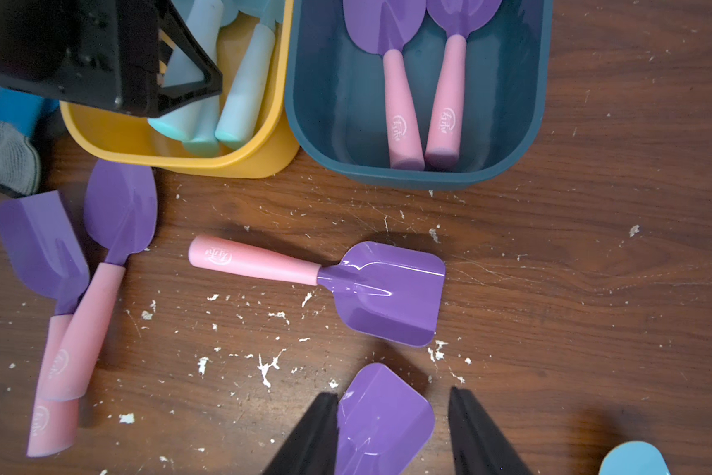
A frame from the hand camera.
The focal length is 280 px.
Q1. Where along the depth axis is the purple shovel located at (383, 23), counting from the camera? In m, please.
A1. Roughly 0.242 m.

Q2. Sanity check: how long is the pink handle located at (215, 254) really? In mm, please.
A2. It comes to about 103 mm.

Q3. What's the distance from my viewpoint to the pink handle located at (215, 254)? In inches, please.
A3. The pink handle located at (215, 254) sits about 8.9 in away.

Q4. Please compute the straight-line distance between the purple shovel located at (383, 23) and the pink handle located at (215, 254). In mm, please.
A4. The distance is about 232 mm.

